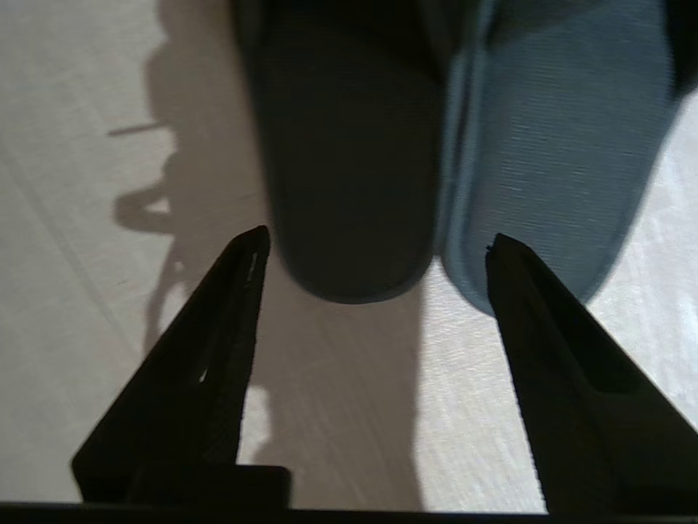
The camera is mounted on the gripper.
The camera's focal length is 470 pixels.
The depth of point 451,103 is 7 in.
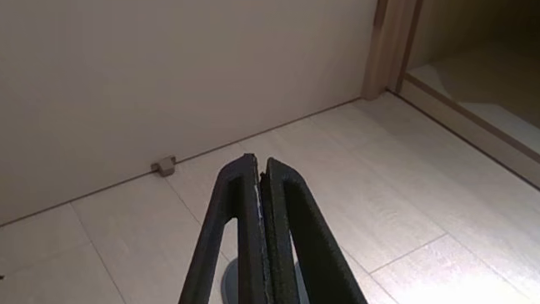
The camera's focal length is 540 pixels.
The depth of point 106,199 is 41 in.
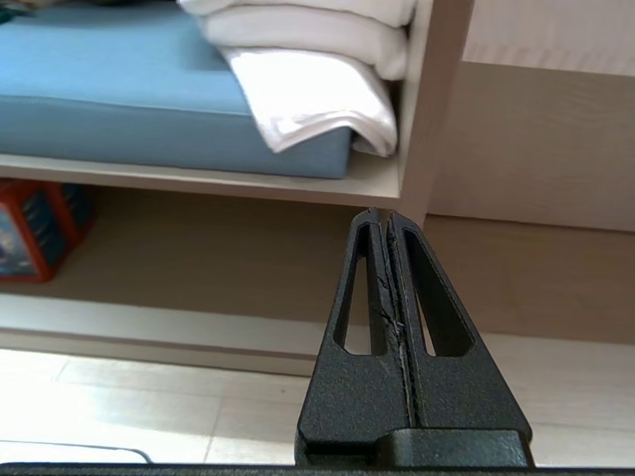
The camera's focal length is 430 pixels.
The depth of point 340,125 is 20 in.
